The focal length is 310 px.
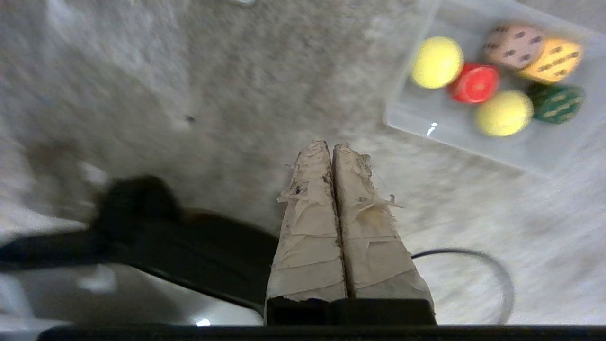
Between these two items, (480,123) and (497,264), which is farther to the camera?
(497,264)

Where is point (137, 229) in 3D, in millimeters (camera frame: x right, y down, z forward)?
(-195, 67, 355)

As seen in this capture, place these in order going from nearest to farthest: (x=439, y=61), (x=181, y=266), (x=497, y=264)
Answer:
(x=181, y=266) < (x=439, y=61) < (x=497, y=264)

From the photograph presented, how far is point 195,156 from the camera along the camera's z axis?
52.8 cm

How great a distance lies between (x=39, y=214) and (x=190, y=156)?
0.360 m

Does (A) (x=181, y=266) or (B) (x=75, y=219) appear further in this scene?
(B) (x=75, y=219)

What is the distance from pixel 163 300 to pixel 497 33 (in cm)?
52.3

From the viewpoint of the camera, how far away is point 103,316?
0.343m

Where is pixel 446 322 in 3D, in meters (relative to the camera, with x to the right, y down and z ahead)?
(0.317, 0.329, 0.662)

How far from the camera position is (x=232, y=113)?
49.0 cm

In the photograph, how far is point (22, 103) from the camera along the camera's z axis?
50.2 cm

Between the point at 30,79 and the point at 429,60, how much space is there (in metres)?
0.607

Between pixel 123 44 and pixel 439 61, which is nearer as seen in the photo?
pixel 439 61

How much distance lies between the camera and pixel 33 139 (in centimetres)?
53.1

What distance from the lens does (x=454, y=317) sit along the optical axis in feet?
2.177

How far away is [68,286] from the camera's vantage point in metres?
0.322

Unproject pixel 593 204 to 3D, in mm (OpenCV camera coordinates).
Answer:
(511, 55, 525)

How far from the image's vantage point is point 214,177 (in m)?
0.544

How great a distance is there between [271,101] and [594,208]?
0.593 metres

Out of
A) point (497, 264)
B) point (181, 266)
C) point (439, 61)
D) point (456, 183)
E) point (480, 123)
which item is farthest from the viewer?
point (497, 264)

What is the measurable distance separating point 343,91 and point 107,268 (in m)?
0.377

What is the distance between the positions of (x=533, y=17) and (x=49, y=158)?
77.4 cm

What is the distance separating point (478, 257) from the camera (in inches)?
23.16
